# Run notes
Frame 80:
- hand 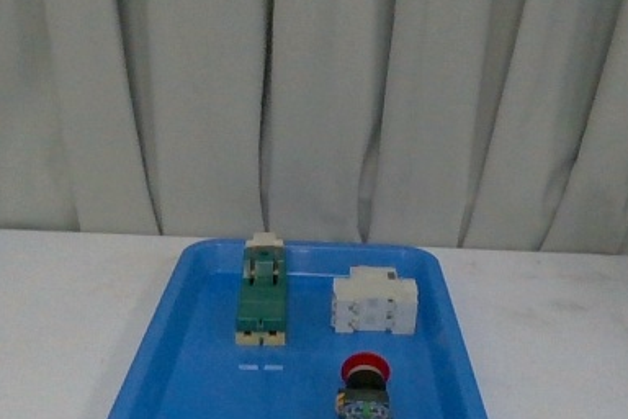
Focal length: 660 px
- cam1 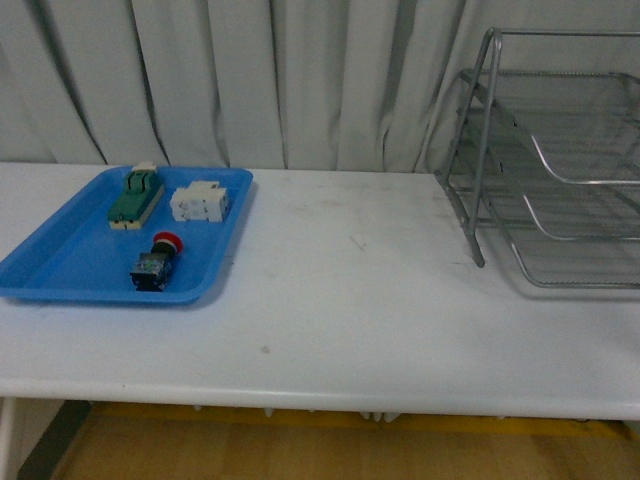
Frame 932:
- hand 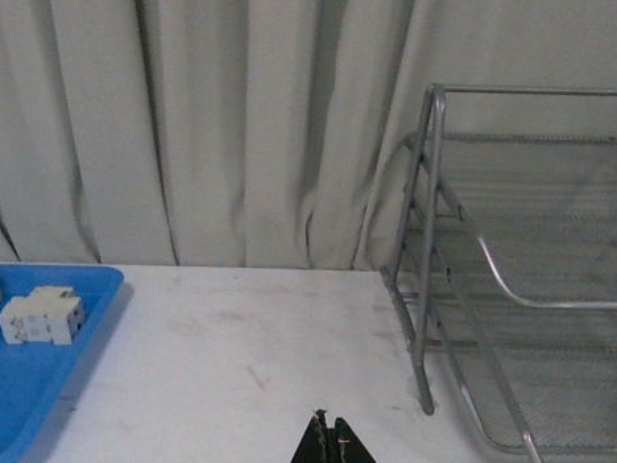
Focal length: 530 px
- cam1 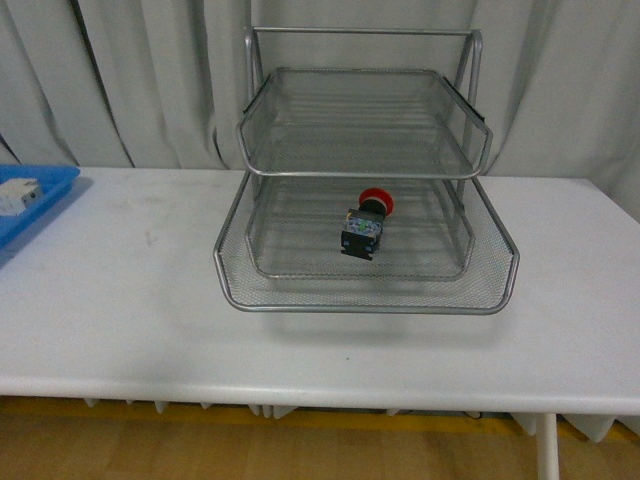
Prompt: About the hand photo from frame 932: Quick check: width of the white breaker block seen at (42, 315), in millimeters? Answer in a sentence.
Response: I'd say 87 mm.

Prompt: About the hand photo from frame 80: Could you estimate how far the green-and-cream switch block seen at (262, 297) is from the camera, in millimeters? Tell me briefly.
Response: Approximately 599 mm.

